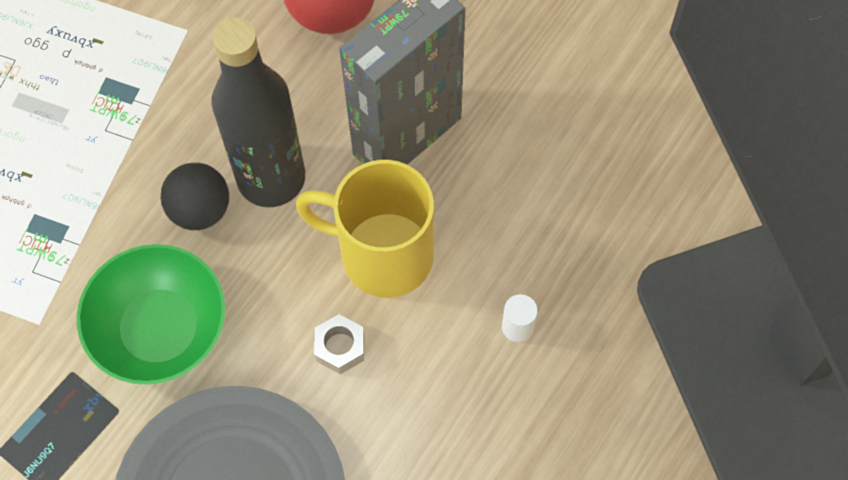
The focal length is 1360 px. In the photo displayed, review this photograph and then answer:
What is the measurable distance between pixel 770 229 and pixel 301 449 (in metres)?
0.397

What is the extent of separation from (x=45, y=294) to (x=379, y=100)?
0.334m

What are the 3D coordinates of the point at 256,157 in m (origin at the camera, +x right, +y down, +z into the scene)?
(-0.131, -0.065, 1.068)

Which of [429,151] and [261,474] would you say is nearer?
[261,474]

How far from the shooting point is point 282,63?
3.976 ft

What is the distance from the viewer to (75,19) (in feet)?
4.037

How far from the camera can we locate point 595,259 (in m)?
1.138

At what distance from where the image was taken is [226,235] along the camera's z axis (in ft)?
3.770

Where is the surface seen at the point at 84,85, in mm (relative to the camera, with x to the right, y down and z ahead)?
(-300, -136, 1205)

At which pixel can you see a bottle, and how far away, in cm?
(255, 119), 102.1 cm

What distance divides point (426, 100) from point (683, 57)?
207 millimetres

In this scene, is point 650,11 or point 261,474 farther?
point 650,11

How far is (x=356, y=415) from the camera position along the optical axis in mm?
1089

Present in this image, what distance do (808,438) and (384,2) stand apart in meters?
0.528

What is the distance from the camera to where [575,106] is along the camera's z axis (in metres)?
1.193

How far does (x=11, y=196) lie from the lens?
3.820ft

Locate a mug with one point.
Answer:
(380, 221)

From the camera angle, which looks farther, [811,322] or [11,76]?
[11,76]

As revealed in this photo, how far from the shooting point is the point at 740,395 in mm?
1082
